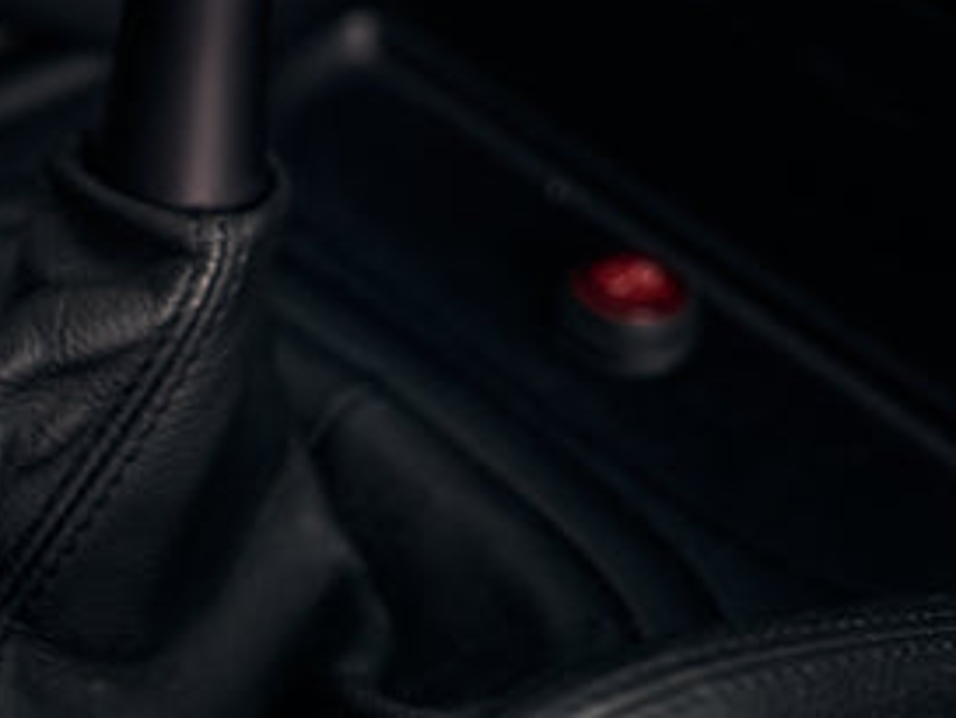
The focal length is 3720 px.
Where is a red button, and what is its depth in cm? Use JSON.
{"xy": [632, 288], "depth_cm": 67.8}
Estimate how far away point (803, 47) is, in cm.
66.5
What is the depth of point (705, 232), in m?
0.701
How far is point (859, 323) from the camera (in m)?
0.678
